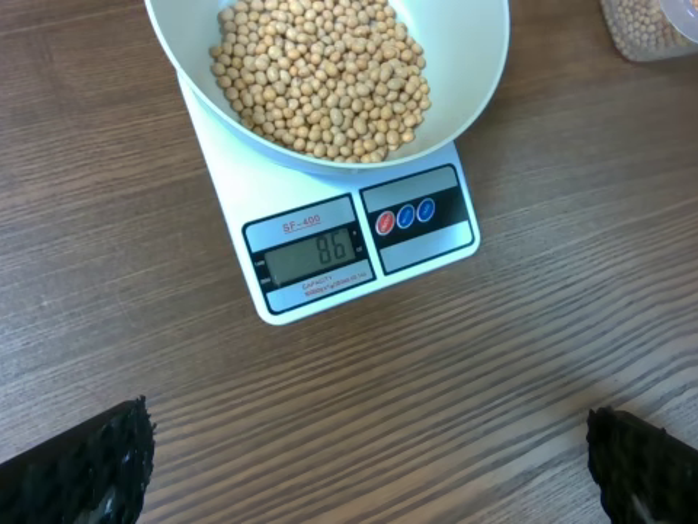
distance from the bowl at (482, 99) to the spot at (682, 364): 28.8 cm
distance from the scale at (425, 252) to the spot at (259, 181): 11.1 cm
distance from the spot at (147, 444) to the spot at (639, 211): 38.5 cm
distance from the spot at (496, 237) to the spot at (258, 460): 21.3 cm
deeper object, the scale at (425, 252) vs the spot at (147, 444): The scale at (425, 252)
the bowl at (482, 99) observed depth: 22.4 cm
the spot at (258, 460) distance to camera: 28.2 cm
